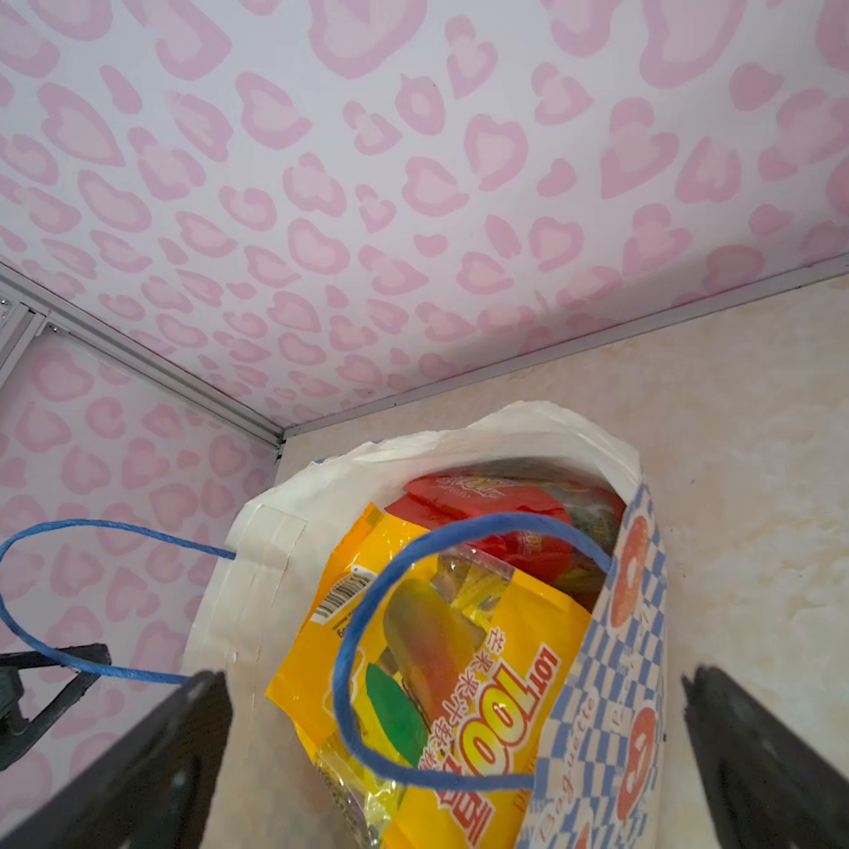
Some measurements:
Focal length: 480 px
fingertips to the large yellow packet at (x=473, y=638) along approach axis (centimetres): 11.0
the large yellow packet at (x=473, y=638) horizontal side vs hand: right
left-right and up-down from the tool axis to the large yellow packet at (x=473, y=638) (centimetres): right 1.3 and down 11.2
